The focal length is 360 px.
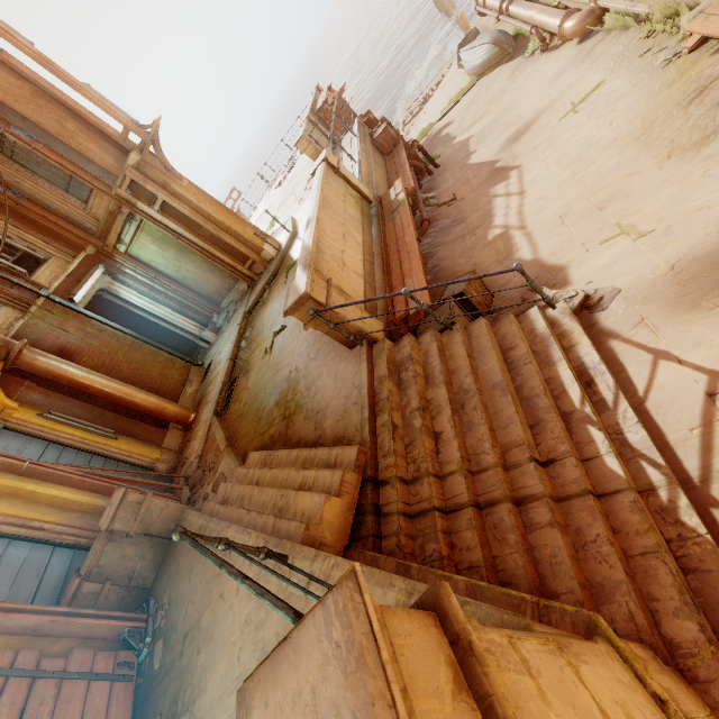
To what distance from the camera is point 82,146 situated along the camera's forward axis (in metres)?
9.52

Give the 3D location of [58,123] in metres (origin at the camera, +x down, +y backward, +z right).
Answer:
(-6.01, -9.14, -7.64)

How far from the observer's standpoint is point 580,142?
761 cm

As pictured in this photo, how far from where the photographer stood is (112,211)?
1068 centimetres

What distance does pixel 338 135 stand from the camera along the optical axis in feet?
52.1

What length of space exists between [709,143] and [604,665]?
22.0ft

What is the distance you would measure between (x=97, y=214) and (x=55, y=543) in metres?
9.83

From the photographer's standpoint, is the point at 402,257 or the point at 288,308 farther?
the point at 402,257

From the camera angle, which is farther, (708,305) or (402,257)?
(402,257)

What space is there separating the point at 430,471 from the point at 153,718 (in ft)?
12.4

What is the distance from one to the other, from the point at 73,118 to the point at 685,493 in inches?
544

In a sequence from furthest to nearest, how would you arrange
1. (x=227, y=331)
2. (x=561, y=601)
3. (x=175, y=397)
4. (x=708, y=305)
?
(x=227, y=331)
(x=175, y=397)
(x=708, y=305)
(x=561, y=601)

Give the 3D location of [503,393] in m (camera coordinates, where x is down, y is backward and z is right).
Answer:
(0.39, -4.10, 1.65)

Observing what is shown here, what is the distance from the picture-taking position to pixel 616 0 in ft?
29.3

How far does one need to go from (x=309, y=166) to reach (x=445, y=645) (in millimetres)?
17659

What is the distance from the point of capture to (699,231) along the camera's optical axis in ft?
14.2

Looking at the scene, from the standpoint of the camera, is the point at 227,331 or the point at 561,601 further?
the point at 227,331

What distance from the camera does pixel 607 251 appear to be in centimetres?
511

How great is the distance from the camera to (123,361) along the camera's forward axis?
10.1 m

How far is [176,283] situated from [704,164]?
13.3m

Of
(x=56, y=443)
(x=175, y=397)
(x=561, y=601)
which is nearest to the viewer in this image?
(x=561, y=601)

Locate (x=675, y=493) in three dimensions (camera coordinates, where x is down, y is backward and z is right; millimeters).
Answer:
(1137, -3045, 2679)

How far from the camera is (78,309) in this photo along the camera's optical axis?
32.3ft
